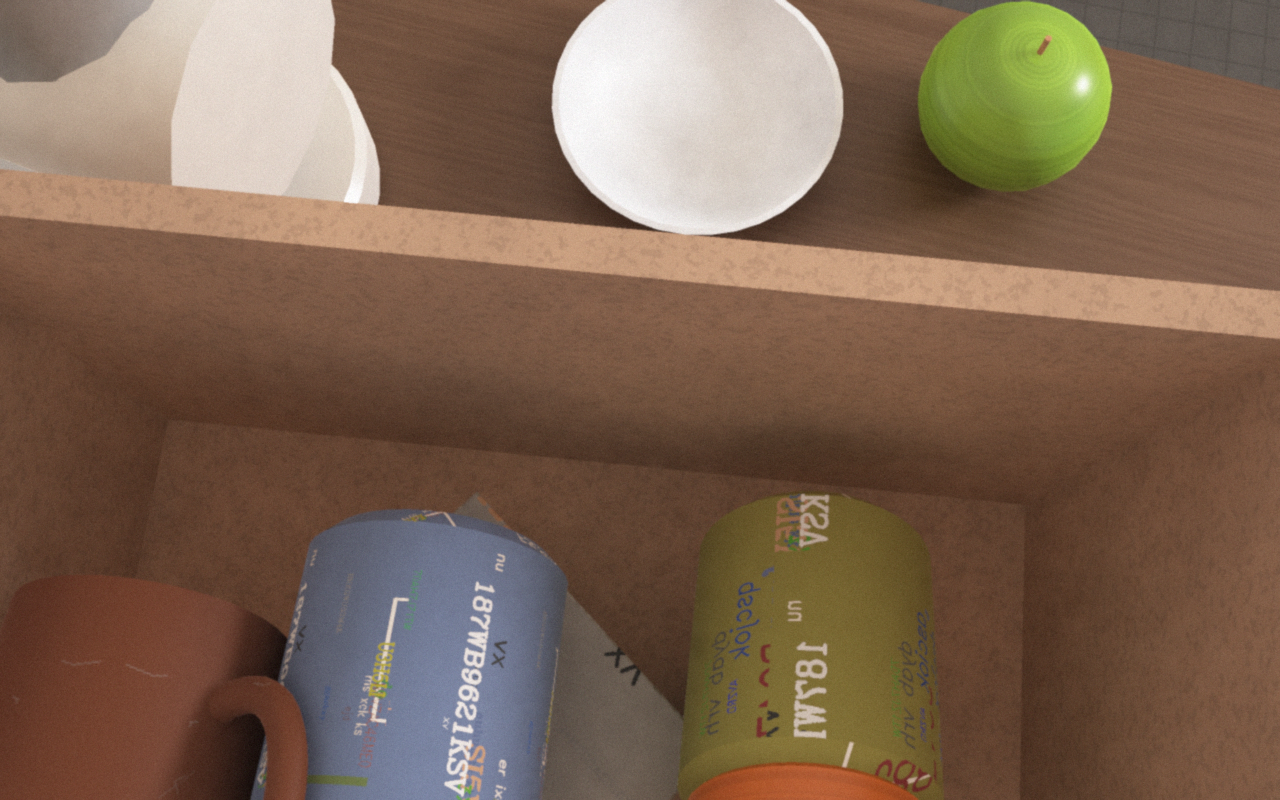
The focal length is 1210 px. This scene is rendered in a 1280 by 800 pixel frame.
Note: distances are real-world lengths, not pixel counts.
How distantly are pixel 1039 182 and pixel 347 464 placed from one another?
309 millimetres

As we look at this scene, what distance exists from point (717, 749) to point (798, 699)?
0.027 m

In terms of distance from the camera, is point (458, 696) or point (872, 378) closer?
point (458, 696)

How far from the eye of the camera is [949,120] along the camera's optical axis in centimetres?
48.9

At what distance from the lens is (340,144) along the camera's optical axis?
501 mm

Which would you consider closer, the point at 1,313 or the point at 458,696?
the point at 458,696

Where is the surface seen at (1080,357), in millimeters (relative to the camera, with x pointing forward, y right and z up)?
(313, 114, 11)

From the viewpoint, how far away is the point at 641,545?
19.30 inches

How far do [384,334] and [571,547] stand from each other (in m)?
0.163

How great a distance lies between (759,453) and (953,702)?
12.8 centimetres

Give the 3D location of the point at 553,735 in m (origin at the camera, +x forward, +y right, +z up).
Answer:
(0.397, -0.028, -0.110)

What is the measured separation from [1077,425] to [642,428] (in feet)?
0.485

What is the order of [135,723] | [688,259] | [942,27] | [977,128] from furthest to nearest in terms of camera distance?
[942,27] > [977,128] > [135,723] > [688,259]

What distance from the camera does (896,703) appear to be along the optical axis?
34.2 centimetres

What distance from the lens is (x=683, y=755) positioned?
35.6 cm

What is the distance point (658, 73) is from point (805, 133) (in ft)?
0.241

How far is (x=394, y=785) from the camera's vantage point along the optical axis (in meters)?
0.304

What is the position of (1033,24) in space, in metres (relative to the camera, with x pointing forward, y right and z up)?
(0.478, 0.156, 0.149)

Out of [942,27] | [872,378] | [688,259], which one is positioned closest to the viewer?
[688,259]

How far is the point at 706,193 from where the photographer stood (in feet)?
1.739

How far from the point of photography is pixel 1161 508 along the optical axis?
0.362 m

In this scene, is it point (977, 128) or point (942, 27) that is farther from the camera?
point (942, 27)

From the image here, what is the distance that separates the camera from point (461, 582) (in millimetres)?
331
